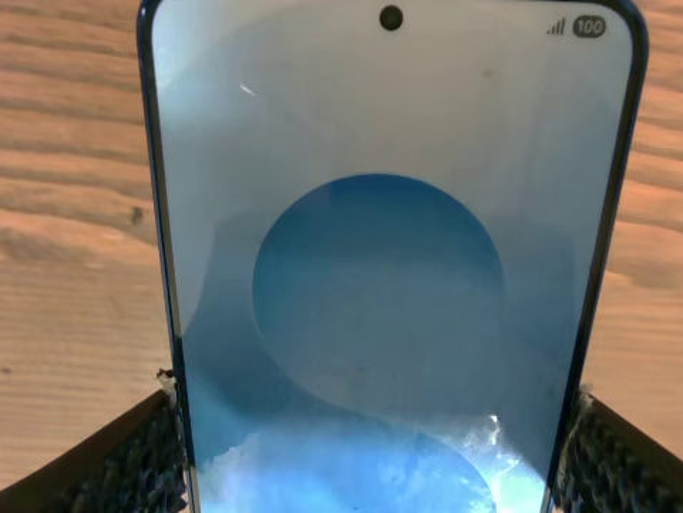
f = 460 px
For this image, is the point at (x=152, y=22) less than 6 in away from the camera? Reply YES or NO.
YES
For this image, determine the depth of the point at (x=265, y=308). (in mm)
83 mm
